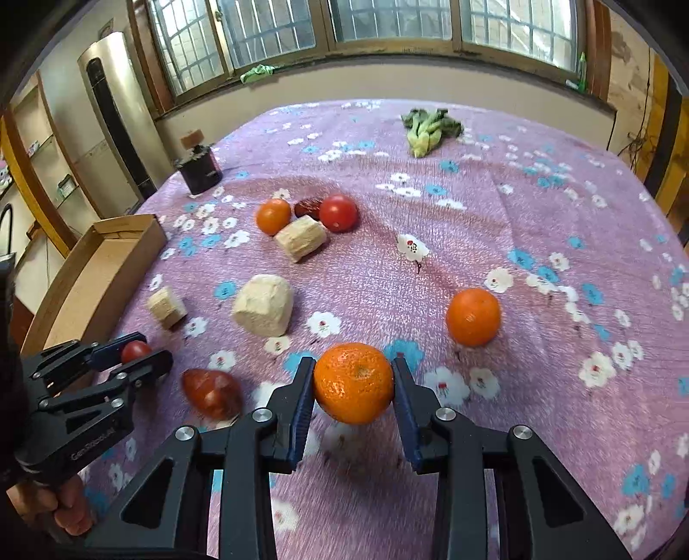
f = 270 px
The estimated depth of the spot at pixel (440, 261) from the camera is 0.17 meters.
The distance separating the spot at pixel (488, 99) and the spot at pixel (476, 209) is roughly 1.05 meters.
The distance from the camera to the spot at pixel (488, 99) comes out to 0.78 meters.
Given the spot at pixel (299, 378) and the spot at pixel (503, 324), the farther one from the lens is the spot at pixel (503, 324).
